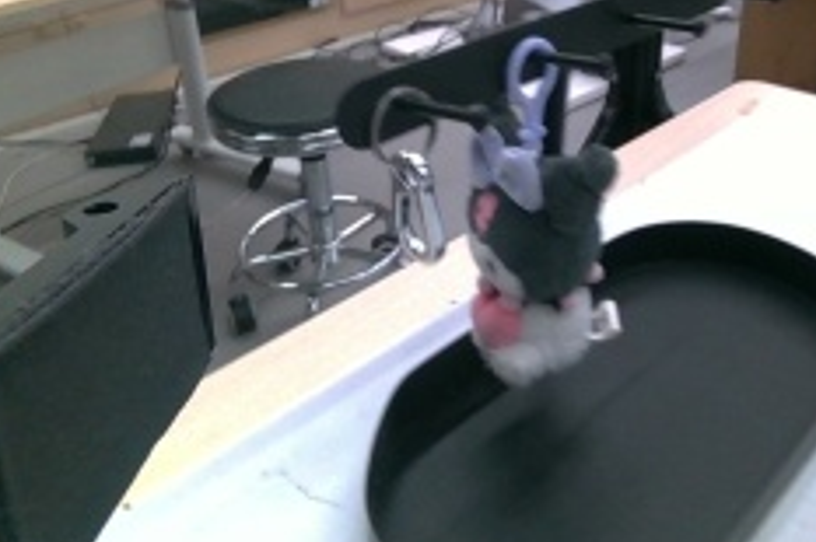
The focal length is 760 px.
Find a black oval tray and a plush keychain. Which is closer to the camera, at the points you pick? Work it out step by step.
Black oval tray: at (600, 477), depth ≈ 34.1 cm
Plush keychain: at (537, 194), depth ≈ 30.3 cm
Comparison: 30.3 < 34.1
Answer: plush keychain
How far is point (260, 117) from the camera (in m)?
1.168
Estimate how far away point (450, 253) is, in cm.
52.8
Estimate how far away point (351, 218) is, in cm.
157.4
